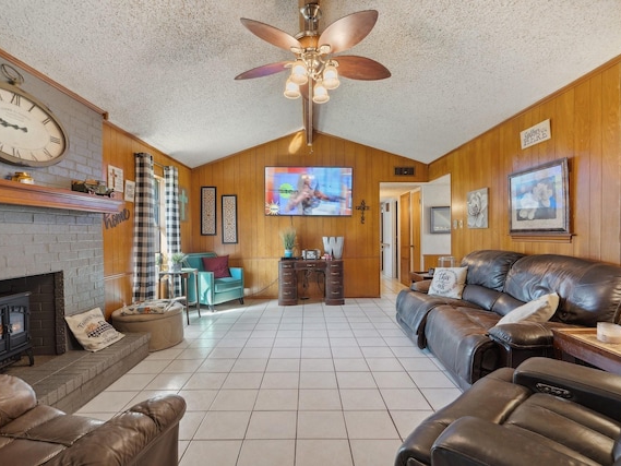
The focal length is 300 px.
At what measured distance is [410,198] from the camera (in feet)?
22.9

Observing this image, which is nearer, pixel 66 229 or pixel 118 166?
pixel 66 229

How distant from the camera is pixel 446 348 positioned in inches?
98.3

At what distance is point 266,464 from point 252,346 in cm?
173

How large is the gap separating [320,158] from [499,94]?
3.13 metres

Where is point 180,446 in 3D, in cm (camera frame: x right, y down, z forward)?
(-77, 127, 177)

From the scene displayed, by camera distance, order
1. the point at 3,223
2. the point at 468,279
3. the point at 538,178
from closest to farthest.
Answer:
the point at 3,223 → the point at 538,178 → the point at 468,279

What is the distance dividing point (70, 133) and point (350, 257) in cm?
445

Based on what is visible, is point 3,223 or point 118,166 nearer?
point 3,223

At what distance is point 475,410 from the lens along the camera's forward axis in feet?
4.49

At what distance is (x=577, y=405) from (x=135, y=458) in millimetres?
1861

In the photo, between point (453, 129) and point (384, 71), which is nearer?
point (384, 71)

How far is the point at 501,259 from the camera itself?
3233 millimetres

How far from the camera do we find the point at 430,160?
5.63 m

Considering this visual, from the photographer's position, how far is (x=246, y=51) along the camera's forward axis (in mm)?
2665

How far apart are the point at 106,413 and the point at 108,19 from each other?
2.69 meters

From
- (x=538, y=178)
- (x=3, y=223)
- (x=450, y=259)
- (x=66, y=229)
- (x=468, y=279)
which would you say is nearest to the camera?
(x=3, y=223)

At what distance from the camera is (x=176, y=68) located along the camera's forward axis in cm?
266

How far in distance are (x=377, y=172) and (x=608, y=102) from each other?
3551 mm

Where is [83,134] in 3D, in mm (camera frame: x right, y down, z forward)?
(-2092, -906, 2724)

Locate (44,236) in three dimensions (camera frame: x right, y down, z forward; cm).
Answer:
(-208, 2, 231)

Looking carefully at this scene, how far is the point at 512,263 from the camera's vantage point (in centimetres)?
314

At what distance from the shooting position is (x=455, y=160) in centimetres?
481
